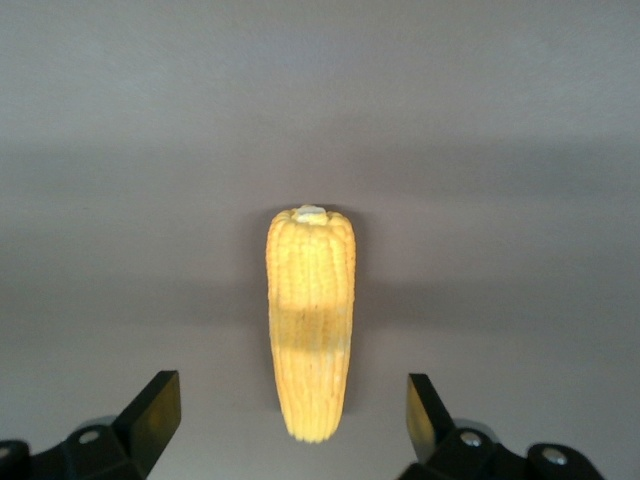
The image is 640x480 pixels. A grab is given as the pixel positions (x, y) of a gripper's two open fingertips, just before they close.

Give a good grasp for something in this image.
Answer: [[259, 322], [368, 325]]

